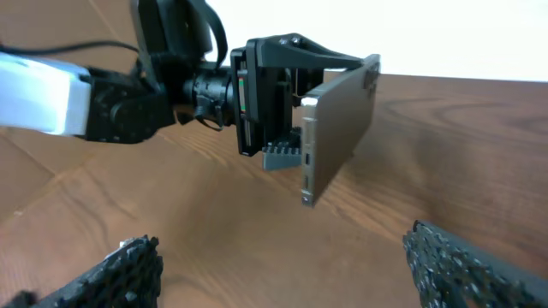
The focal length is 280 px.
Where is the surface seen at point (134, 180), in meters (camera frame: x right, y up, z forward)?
(-0.316, -0.063, 0.642)

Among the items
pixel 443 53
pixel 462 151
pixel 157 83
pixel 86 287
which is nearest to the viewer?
pixel 86 287

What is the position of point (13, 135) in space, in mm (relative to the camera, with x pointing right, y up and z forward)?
(-661, 44, 705)

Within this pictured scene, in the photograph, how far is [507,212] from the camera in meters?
0.314

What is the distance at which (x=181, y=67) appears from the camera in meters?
0.276

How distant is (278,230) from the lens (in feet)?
1.333

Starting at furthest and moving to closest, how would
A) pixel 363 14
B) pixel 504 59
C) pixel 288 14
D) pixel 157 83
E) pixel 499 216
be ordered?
1. pixel 288 14
2. pixel 363 14
3. pixel 504 59
4. pixel 499 216
5. pixel 157 83

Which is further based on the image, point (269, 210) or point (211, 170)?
point (211, 170)

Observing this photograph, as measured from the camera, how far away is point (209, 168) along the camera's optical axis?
572 mm

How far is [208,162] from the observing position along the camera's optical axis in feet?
1.930

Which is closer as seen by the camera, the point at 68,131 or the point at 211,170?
the point at 68,131

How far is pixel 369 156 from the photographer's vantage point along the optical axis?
447 mm

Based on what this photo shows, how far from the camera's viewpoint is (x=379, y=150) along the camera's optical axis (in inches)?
17.62

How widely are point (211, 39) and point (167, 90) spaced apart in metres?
0.070

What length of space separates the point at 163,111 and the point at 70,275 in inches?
16.84

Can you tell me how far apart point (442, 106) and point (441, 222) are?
0.229 m

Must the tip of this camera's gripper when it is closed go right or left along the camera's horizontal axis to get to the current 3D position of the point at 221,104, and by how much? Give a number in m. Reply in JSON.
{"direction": "left", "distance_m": 0.047}

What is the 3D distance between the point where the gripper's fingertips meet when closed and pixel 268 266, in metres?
0.301

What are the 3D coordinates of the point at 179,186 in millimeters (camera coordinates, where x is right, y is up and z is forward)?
(-186, -69, 563)

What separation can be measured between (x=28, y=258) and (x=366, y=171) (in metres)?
0.697

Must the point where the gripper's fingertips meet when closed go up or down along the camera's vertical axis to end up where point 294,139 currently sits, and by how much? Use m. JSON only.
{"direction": "up", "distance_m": 0.049}

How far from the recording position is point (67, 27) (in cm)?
71.6

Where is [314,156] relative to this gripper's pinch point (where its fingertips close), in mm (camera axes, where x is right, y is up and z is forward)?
(27, 32, 77)

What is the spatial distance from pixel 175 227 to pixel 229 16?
1.946ft

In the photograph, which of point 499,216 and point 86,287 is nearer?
point 86,287

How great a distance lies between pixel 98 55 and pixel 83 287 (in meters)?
0.895

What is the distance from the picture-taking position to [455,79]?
0.502 metres
